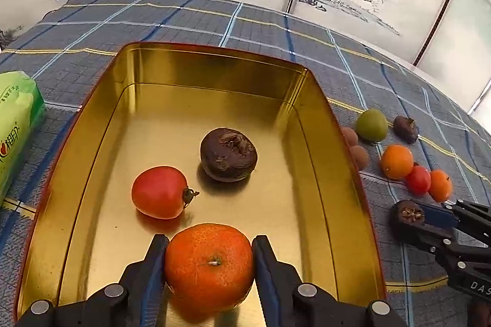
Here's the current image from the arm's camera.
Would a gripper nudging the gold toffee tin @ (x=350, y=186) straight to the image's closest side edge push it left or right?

Right

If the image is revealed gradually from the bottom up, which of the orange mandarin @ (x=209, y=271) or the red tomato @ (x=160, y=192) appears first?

The orange mandarin

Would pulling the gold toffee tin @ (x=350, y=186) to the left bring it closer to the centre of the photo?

Yes

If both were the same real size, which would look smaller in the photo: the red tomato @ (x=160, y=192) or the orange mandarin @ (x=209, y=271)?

The red tomato

